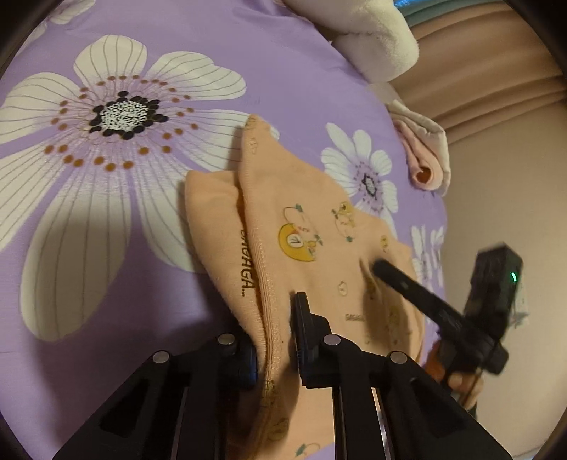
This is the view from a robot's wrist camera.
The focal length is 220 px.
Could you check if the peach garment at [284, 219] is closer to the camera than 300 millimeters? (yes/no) Yes.
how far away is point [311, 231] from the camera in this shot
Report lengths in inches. Close to 6.6 inches.
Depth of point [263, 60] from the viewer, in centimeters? It's 21.6 centimeters away.
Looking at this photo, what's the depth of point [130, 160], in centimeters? It's 9.5 centimeters away.
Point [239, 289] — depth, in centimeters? Roughly 9.6 centimeters from the viewpoint.
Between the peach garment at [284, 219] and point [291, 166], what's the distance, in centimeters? Looks like 5.7 centimeters.
